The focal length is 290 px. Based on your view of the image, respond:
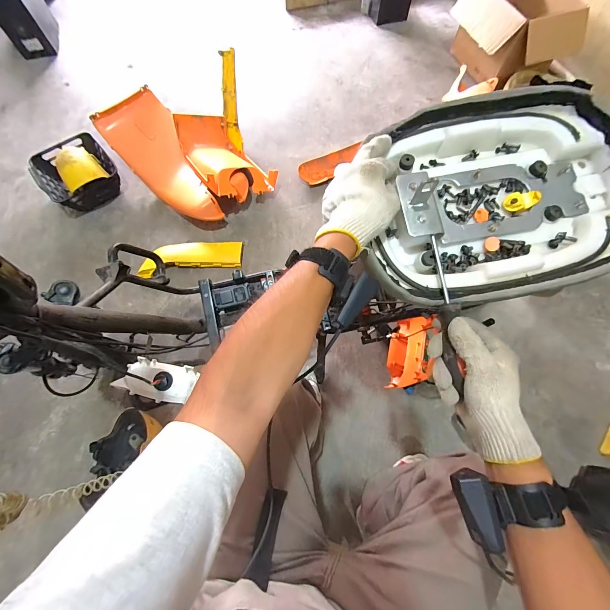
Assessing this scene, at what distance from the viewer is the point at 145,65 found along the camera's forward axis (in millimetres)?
1531

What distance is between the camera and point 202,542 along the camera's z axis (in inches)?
7.35

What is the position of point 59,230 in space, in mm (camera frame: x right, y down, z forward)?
(-958, -292, 1138)

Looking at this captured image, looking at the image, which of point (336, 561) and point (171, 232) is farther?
point (171, 232)

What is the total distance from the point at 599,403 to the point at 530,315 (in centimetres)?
31.7

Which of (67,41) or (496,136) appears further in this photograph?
(67,41)

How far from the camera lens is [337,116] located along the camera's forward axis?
143.2cm

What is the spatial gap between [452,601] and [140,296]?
1.183 m

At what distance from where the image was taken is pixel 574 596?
0.255 meters

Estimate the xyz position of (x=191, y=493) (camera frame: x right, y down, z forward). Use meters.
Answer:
(-0.072, 0.119, 0.185)

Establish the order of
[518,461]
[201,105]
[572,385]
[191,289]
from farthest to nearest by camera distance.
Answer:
[201,105] → [572,385] → [191,289] → [518,461]

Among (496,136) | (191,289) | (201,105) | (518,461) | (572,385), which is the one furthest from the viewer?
(201,105)

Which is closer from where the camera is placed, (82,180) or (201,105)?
(82,180)

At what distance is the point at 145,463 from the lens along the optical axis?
0.664 ft

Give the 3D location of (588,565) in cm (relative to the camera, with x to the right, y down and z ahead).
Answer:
(25.1, 23.1, 25.8)

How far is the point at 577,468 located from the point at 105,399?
1.462m

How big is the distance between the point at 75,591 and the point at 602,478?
3.832 ft

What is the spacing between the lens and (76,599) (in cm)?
14.3

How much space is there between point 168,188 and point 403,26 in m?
1.665

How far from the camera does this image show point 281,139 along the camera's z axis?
1382 mm

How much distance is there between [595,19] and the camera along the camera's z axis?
1.305m

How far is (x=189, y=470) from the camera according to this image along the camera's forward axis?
0.624 ft

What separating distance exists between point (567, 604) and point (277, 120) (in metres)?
1.731
